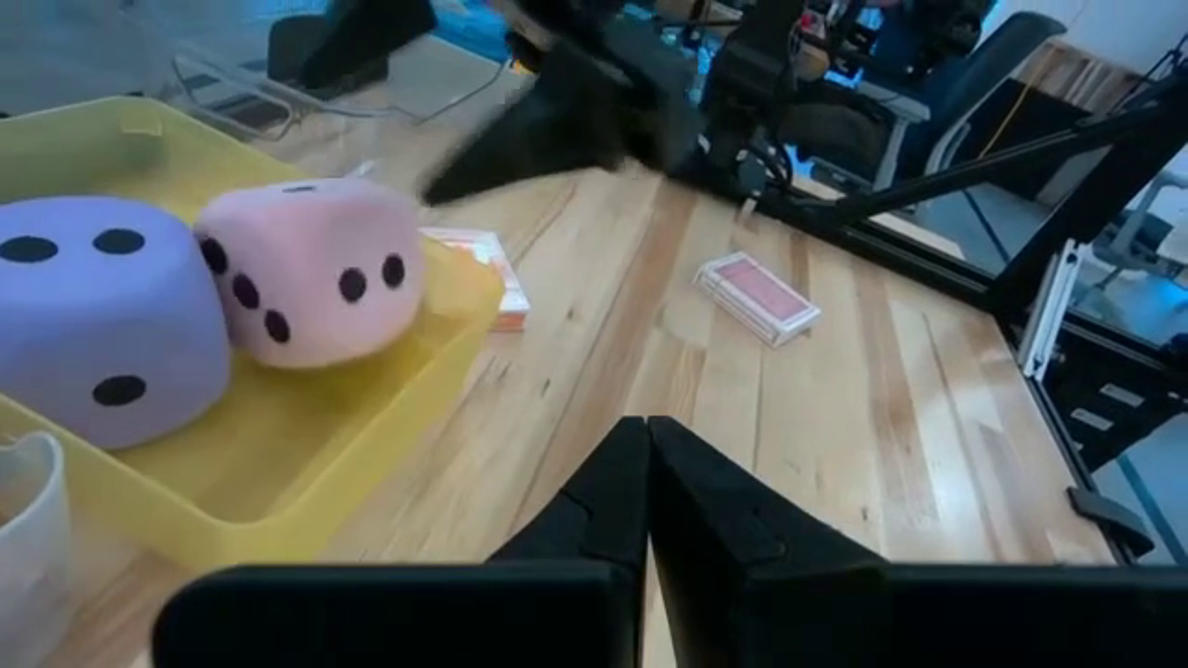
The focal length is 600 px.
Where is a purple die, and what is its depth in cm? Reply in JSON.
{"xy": [103, 318], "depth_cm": 21.5}
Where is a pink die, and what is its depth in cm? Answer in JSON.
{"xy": [312, 273], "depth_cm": 25.8}
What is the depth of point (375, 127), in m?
0.552
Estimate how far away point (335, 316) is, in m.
0.257
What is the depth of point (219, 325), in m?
0.256
